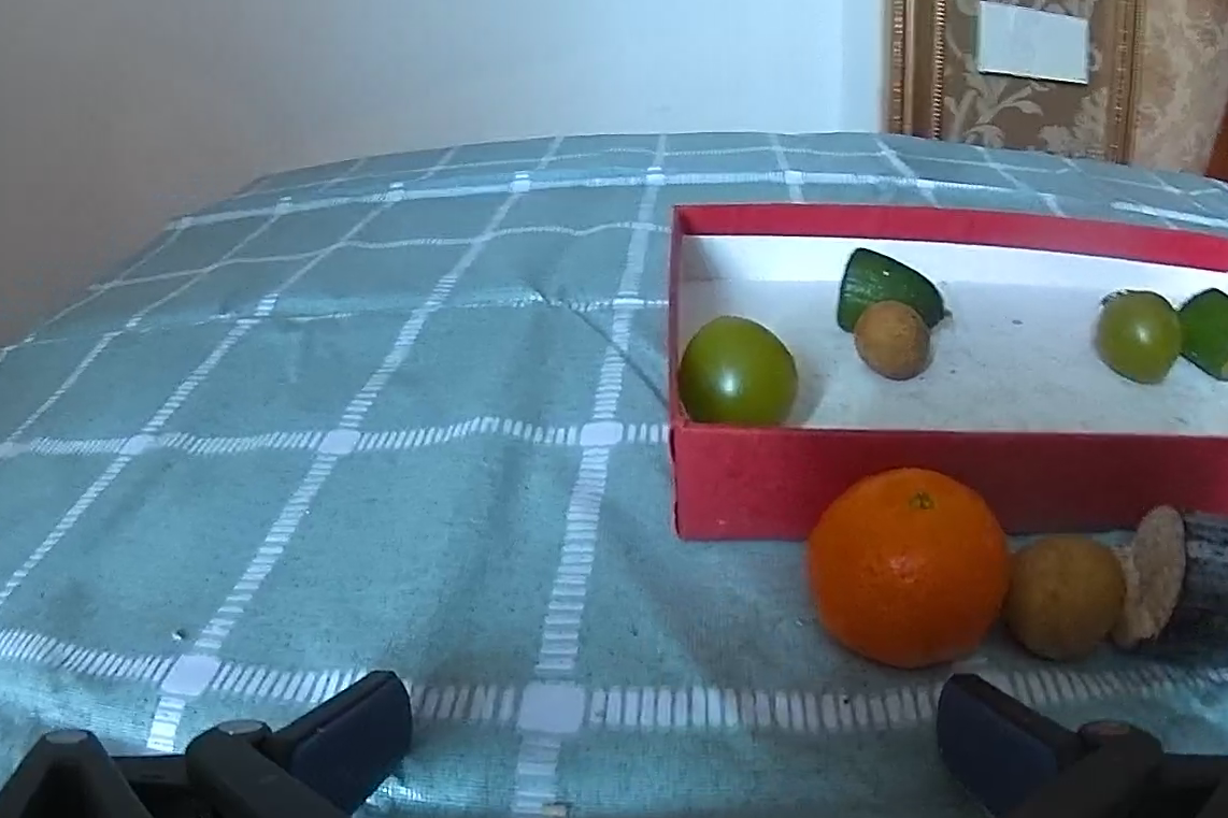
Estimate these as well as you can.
After rotating the image 180 degrees, would the small brown fruit @ (890,335) be shown lower than the large orange @ (909,563)? Answer: yes
Treated as a south-up map, would the large orange @ (909,563) lie to the north of the small brown fruit @ (890,335)? Answer: yes
Advising a photographer using on-camera flash on two matching objects: which risks being overexposed, the small brown fruit @ (890,335) or the large orange @ (909,563)? Answer: the large orange
